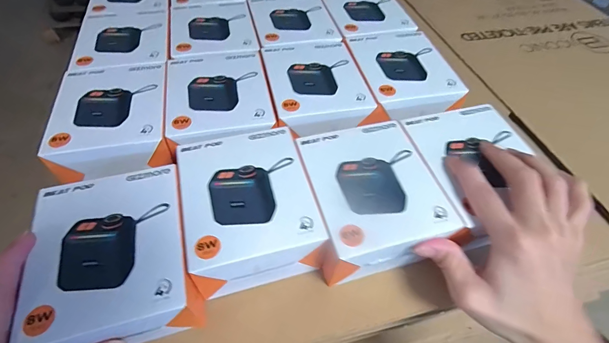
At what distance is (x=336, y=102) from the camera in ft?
1.03

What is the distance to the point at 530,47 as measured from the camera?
0.50m

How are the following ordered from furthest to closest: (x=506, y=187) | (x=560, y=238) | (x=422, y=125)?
(x=422, y=125) → (x=506, y=187) → (x=560, y=238)

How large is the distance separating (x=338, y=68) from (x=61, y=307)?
304mm

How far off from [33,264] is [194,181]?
0.368 feet

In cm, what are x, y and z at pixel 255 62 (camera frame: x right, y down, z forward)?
(-5.2, -11.6, 34.2)

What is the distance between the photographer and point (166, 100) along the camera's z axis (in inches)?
11.83

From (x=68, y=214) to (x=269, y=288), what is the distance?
15.8 centimetres

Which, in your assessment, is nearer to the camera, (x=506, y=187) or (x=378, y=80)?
(x=506, y=187)

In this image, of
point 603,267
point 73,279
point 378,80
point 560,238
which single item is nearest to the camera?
point 73,279

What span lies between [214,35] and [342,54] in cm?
14.9

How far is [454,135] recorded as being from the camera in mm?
291

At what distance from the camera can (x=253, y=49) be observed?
1.167 ft

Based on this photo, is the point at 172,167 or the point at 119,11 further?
the point at 119,11

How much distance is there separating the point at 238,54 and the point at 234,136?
0.12 m

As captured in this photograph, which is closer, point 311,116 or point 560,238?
point 560,238

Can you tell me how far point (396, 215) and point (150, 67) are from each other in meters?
0.28

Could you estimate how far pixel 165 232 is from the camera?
223 millimetres

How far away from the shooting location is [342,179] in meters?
0.26

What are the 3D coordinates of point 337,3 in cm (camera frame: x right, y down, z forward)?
(4.3, -21.9, 42.3)

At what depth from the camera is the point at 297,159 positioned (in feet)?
0.88

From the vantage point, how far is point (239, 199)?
0.24 meters

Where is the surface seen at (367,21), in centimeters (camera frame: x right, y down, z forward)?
(7.8, -18.6, 40.1)
